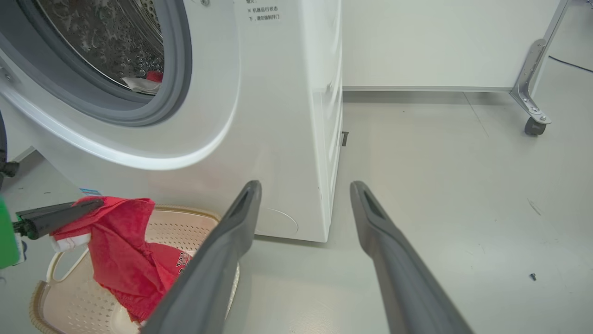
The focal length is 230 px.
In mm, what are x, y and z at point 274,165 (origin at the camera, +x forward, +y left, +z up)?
(313, 29, 2)

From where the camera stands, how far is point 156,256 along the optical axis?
1.106ft

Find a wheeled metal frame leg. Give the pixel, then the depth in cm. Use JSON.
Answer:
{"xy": [526, 90], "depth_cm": 67.2}

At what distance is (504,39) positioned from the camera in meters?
0.599

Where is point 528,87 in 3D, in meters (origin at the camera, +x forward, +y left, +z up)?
(0.663, -0.712, 0.242)

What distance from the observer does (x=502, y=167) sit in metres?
0.567

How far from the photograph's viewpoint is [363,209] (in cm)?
8.9

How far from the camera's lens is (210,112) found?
292mm

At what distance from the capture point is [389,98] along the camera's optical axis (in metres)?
0.865

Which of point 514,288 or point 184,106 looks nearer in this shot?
point 184,106

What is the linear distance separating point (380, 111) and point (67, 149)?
831 mm

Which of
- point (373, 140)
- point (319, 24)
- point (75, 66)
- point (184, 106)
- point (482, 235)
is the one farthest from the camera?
point (373, 140)

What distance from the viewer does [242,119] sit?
267mm

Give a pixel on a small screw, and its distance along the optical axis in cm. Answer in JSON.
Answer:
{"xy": [533, 277], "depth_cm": 38.1}

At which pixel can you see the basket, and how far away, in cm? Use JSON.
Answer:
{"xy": [194, 222], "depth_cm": 41.9}

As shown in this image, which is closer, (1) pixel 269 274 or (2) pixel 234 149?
(2) pixel 234 149

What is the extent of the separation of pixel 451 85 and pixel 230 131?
77.0 centimetres

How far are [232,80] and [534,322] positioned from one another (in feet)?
1.854

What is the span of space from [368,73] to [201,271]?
0.814m

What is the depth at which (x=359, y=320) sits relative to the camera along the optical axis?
366mm

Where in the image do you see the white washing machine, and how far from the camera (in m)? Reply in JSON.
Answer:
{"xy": [278, 115], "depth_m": 0.254}
